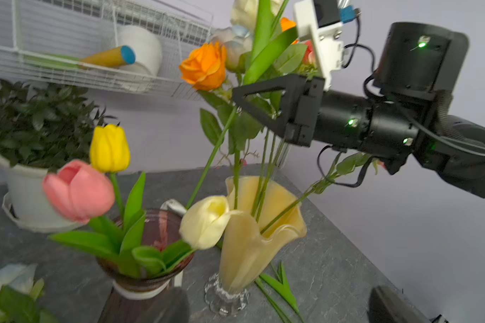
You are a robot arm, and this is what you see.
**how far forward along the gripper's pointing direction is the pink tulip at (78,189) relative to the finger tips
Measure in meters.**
approximately 0.078 meters

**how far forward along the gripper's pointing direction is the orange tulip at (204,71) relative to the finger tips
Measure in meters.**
approximately 0.278 meters

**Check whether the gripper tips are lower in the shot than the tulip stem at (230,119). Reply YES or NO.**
YES

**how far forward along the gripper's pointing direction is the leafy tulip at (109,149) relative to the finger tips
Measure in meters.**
approximately 0.149 meters

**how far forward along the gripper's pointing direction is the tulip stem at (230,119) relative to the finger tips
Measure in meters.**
approximately 0.273 meters

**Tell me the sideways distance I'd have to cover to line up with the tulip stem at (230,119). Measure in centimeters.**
6.4 centimeters left

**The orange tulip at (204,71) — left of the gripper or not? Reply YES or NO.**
YES

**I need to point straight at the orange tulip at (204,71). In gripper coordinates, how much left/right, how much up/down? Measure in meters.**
0.095 meters left, then 0.046 meters up

